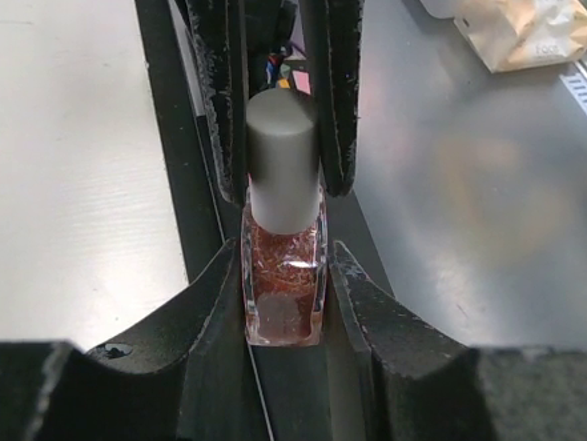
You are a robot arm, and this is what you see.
> Looking at this photo, is the point at [143, 112] or the pale grey cap at [284, 151] farther from where the picture was taken?
The point at [143, 112] is further.
> How far back from the lens is the metal bench at [489, 212]? Roughly is fine.
Close to 52 centimeters.
> Assess if the black strip at [163, 131] is at a larger distance from the camera than the tan bag at [529, 24]. (yes/no)
no
> Estimate the distance between the camera and the point at [19, 199]. Roughly is fine.
Its depth is about 43 centimeters.
> Would you say the point at [406, 3] or the point at [365, 351] is farther from the camera?
the point at [406, 3]
